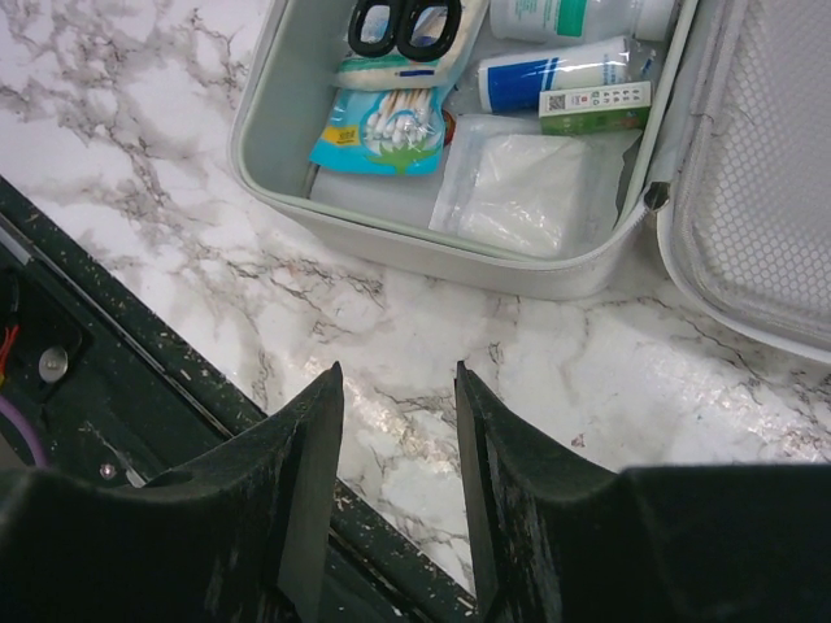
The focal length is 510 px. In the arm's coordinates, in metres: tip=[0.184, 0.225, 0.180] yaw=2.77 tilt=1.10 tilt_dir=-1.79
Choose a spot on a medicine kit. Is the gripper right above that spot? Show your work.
Medicine kit: pixel (729, 158)
Spot straight below the gripper: (490, 401)
Error right in the picture: about 0.116 m
Error up in the picture: about 0.088 m
Picture right, in the arm's axes = (cos(yaw), sin(yaw)) = (cos(2.77), sin(2.77)) = (-0.932, 0.363)
Picture up, in the arm's axes = (-sin(yaw), cos(yaw)) = (-0.363, -0.932)
Move = error right * picture right + error up * picture up = 0.116 * (-0.932, 0.363) + 0.088 * (-0.363, -0.932) = (-0.140, -0.040) m
Goal = tip + move = (0.184, 0.225) + (-0.140, -0.040) = (0.044, 0.185) m
Distance to move = sqrt((-0.140)^2 + (-0.040)^2) = 0.146 m
Lined up (within 0.02 m)? 0.146 >= 0.02, so no
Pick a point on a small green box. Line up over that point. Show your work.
Small green box: pixel (618, 107)
Spot straight below the gripper: (490, 401)
Error right in the picture: about 0.083 m
Error up in the picture: about 0.146 m
Picture right, in the arm's axes = (cos(yaw), sin(yaw)) = (cos(2.77), sin(2.77)) = (-0.932, 0.363)
Picture up, in the arm's axes = (-sin(yaw), cos(yaw)) = (-0.363, -0.932)
Move = error right * picture right + error up * picture up = 0.083 * (-0.932, 0.363) + 0.146 * (-0.363, -0.932) = (-0.130, -0.106) m
Goal = tip + move = (0.184, 0.225) + (-0.130, -0.106) = (0.054, 0.119) m
Distance to move = sqrt((-0.130)^2 + (-0.106)^2) = 0.168 m
Lined up before the move (within 0.02 m)? 0.168 >= 0.02, so no
